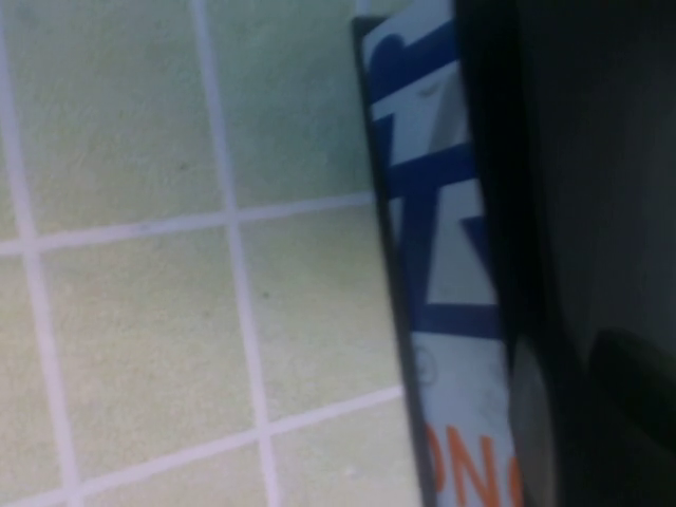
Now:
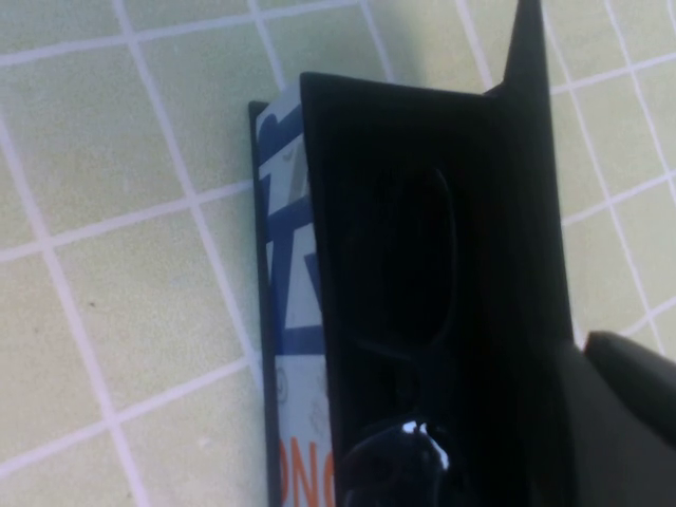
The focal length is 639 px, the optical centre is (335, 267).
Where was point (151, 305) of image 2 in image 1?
[323, 307]
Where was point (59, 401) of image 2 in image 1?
[214, 400]
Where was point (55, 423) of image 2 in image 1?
[206, 424]
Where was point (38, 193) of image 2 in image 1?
[231, 157]
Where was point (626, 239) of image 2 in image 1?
out of view
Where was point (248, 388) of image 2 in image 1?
[404, 418]
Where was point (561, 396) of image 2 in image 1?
on the gripper
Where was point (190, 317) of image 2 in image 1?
[360, 327]
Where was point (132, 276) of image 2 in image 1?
[310, 270]
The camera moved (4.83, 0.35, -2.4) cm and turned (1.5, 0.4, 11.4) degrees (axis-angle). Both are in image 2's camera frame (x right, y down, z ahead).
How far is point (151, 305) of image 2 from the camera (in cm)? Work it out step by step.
Same point in image 1: (323, 307)
Lens distortion: small
With the camera's turn undone = (323, 307) rotated by (-1.5, -0.4, -11.4) degrees = (328, 326)
Parallax in x = 328 - 151 = 177 px
Pixels from centre = 328 - 335 = -7 px
Depth = (focal length × move right - pixels from centre × move ahead) / parallax = (639 × 4.83 - (-7) × (-2.4)) / 177 = (3086.37 - 16.8) / 177 = 3069.57 / 177 = 17.3 cm
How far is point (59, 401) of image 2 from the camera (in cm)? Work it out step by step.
Same point in image 1: (214, 400)
Lens distortion: small
With the camera's turn undone = (214, 400) rotated by (-1.5, -0.4, -11.4) degrees = (239, 440)
Parallax in x = 239 - 59 = 180 px
Pixels from centre = 239 - 335 = -96 px
Depth = (focal length × move right - pixels from centre × move ahead) / parallax = (639 × 4.83 - (-96) × (-2.4)) / 180 = (3086.37 - 230.4) / 180 = 2855.97 / 180 = 15.9 cm
